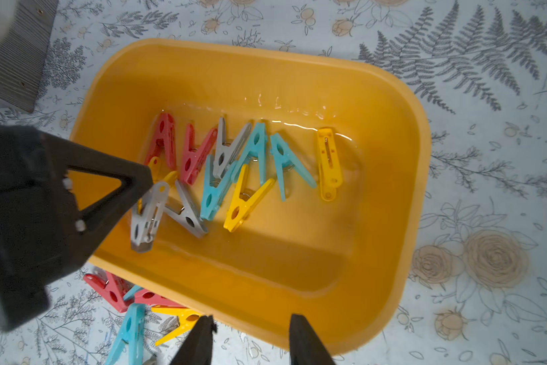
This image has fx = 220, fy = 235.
claw tip to the centre-frame yellow-orange plastic tub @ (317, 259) distance (cm): 11
side shift to align with the yellow pin @ (184, 315) (cm; use signs: + is right): -6
the red clothespin @ (195, 156) lateral position vs fingertips (cm; count right as positive): -5
offset to the yellow clothespin @ (330, 175), gripper frame (cm; count right and up and forward as positive): +6, +2, +11
axial distance tip to the red clothespin @ (195, 156) (cm): 14
